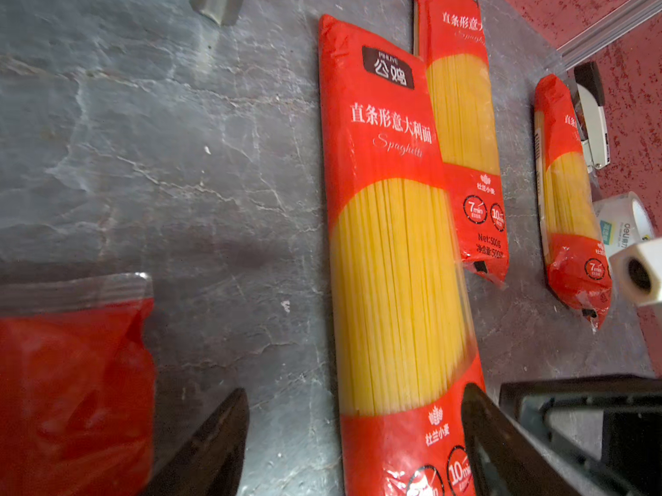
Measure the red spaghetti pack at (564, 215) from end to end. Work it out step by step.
Physical size ≈ 28.3 cm
Edges: (536, 87), (588, 320)
Size in the image = √((588 - 536)² + (320 - 87)²) = 239 px
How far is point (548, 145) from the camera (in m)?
0.361
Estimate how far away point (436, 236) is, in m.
0.176
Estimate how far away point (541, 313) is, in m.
0.290
